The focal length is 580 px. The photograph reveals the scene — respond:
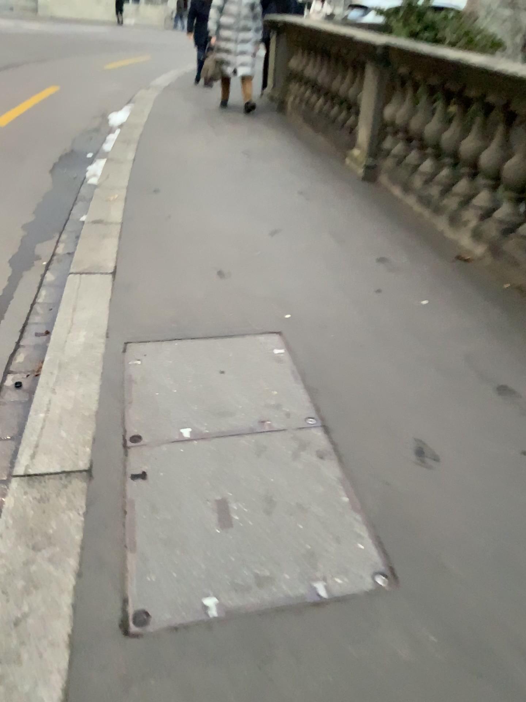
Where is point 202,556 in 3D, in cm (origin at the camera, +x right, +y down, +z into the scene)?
(-17, 60, 163)

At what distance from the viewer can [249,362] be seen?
8.20 feet

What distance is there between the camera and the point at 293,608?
1.50 m

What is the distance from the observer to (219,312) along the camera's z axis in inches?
113

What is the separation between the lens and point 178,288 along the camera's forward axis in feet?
10.1

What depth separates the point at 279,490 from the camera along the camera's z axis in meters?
1.86

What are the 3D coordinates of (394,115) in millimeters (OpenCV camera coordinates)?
(1046, -1798, 4562)

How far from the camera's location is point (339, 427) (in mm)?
2141

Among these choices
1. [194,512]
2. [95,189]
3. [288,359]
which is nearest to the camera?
[194,512]

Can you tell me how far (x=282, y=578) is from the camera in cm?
159

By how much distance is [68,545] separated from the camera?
64.5 inches

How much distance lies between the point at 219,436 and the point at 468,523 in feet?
2.86

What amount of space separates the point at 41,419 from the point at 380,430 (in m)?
1.24

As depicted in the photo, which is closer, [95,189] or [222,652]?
[222,652]

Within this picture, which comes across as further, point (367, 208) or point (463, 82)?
point (367, 208)

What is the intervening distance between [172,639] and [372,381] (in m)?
1.33

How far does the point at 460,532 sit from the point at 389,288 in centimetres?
170

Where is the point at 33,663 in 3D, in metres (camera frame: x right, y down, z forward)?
(-0.53, 0.75, 1.35)

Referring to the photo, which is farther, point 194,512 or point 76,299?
point 76,299

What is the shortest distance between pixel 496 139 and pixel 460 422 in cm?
208

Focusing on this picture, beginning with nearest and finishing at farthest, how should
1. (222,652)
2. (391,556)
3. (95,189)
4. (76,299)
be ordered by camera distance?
(222,652) → (391,556) → (76,299) → (95,189)

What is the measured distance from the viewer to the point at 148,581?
1.55 m

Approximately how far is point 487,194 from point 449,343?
52.7 inches
